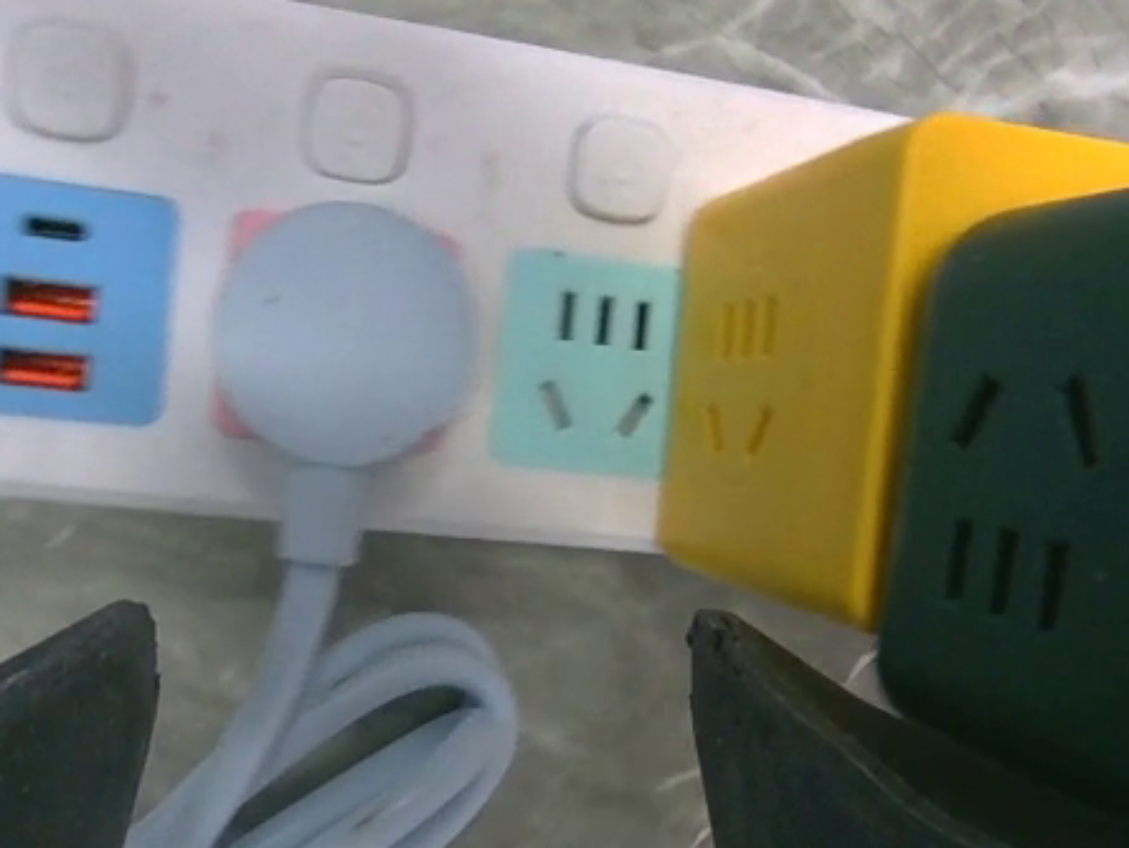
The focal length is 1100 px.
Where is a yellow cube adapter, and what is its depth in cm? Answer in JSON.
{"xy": [818, 245], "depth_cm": 13.6}
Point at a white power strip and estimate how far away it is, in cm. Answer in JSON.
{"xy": [95, 112], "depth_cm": 15.7}
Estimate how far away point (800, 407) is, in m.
0.138
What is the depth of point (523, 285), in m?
0.172
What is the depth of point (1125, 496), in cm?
8.9
